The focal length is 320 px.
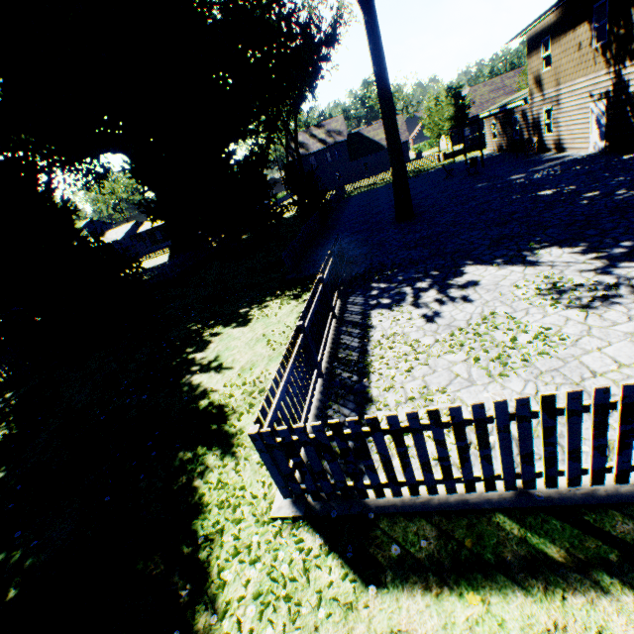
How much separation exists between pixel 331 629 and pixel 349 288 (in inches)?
326

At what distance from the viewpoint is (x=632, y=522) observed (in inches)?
111

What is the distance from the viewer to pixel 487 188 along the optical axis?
1661cm

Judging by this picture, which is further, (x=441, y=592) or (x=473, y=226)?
(x=473, y=226)

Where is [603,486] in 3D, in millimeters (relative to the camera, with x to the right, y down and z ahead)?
(2765, 1638, 3057)

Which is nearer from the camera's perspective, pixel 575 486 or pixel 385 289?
pixel 575 486

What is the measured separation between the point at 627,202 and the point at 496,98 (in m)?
55.7

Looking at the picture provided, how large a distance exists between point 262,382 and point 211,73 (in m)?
24.1

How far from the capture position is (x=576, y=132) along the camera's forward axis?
1716cm

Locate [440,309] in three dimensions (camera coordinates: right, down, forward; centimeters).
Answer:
(279, -17, 716)

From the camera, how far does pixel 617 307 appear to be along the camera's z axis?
5324 mm

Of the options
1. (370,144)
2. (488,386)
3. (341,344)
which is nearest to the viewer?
(488,386)

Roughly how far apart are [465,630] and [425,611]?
31 centimetres

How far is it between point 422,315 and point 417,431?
445 centimetres

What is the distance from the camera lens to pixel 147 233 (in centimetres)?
6388

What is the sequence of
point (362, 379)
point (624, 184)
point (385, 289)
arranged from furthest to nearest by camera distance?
point (624, 184) → point (385, 289) → point (362, 379)

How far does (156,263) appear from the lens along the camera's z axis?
136ft

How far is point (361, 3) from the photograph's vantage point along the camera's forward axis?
1323 cm

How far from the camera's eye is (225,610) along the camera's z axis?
3.20 m

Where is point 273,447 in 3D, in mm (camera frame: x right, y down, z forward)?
(-483, 1461, 3555)

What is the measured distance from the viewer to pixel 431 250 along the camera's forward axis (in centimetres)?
1093

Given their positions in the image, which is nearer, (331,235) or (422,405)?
(422,405)

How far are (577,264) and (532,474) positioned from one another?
19.5 feet
